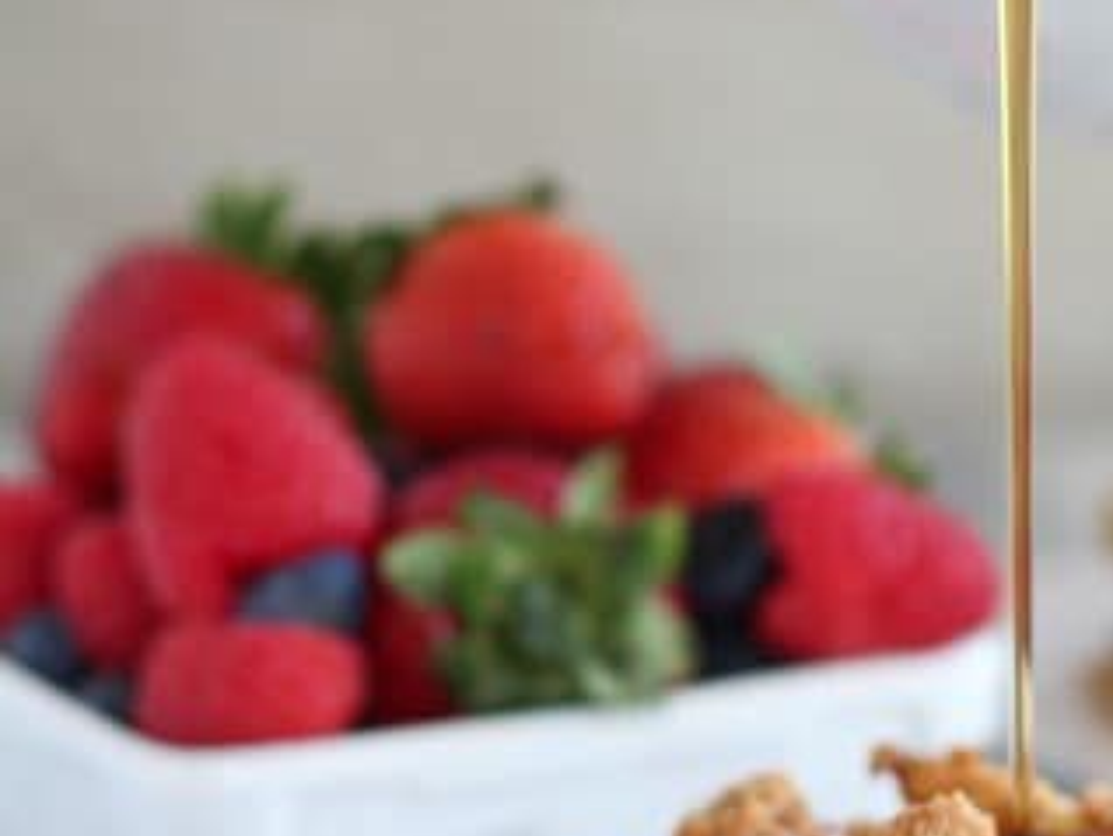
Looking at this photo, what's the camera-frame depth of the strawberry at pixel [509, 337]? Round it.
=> Approximately 0.60 meters.
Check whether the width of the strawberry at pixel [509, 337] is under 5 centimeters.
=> Yes
